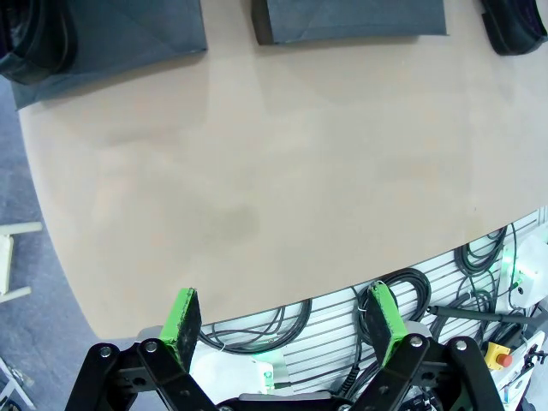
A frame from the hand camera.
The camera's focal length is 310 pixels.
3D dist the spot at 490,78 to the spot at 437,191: 211 mm
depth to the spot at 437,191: 395 mm
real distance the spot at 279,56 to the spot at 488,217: 407 mm
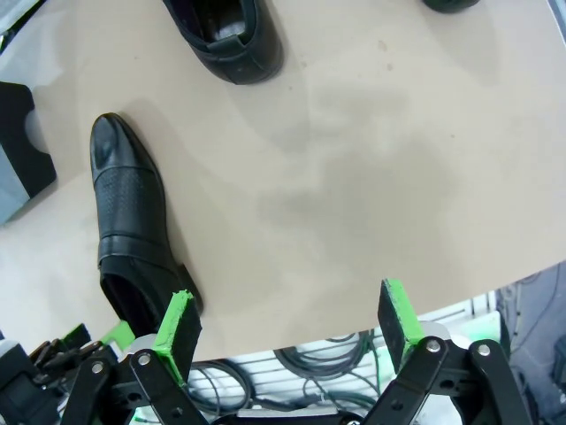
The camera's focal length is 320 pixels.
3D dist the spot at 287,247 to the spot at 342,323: 111 mm
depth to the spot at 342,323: 354 mm
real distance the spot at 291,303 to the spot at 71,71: 414 mm
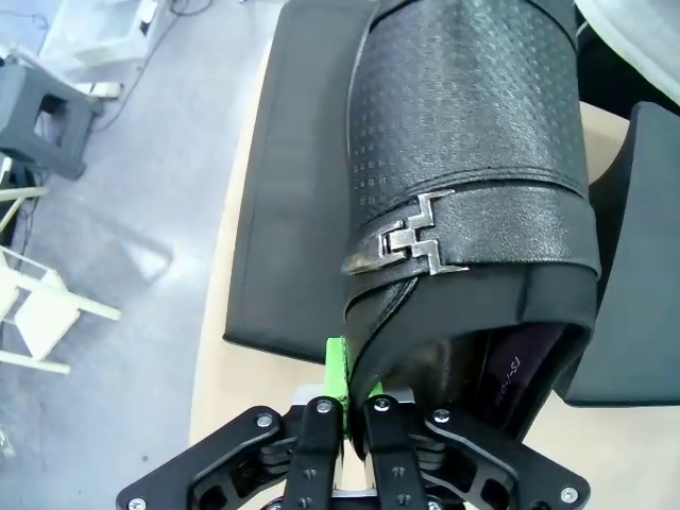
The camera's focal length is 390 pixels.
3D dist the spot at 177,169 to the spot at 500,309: 1319 mm
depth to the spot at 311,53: 227 mm
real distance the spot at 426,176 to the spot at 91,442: 1703 mm
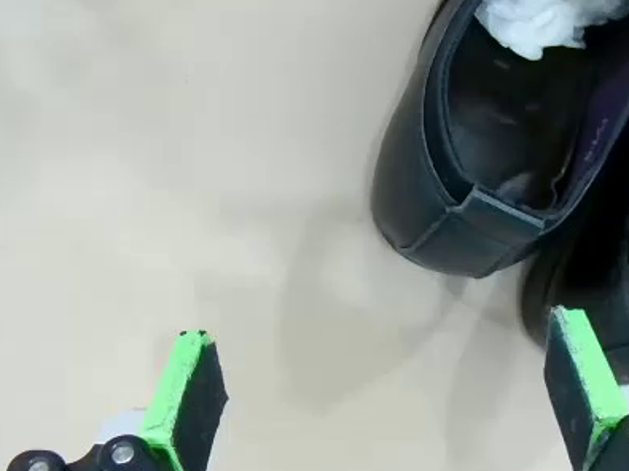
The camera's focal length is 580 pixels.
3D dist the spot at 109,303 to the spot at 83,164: 62 mm
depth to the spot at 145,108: 248 mm
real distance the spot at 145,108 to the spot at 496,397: 205 mm
